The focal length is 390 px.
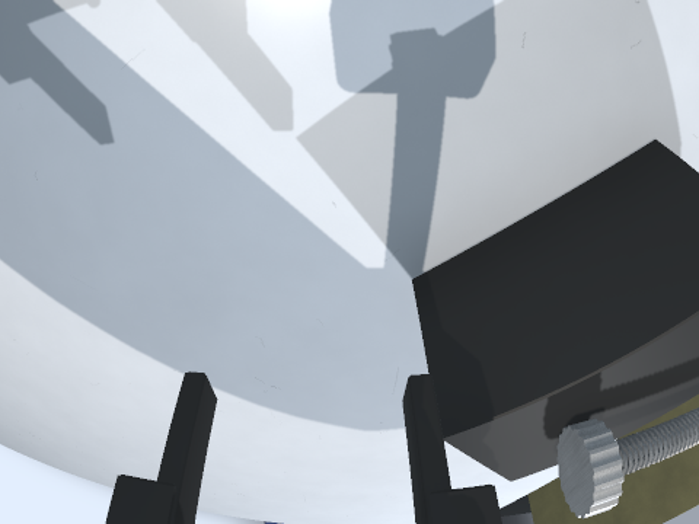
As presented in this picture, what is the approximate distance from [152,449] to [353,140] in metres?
0.388

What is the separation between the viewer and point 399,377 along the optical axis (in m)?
0.247

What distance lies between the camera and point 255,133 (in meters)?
0.140

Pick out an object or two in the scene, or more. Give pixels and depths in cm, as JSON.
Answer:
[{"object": "box", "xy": [593, 312], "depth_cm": 11.6}, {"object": "bolt", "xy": [602, 460], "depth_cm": 10.2}]

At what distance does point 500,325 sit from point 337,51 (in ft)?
0.381

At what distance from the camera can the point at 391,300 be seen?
0.199 m

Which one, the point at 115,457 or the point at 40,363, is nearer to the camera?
the point at 40,363

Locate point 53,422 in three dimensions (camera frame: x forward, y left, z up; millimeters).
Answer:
(335, 347, -190)

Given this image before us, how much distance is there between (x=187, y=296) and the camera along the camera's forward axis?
0.642 feet

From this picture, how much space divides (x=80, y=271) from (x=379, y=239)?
0.545 ft

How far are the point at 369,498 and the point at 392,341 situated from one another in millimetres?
346

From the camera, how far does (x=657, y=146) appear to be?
0.133 m

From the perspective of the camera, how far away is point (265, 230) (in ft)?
0.556

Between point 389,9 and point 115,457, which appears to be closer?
point 389,9

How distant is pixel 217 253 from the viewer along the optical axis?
17.7 cm

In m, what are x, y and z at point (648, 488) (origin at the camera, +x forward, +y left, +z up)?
(0.443, -0.512, -0.383)

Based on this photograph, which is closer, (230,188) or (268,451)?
(230,188)

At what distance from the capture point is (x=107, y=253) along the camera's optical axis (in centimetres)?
17.6
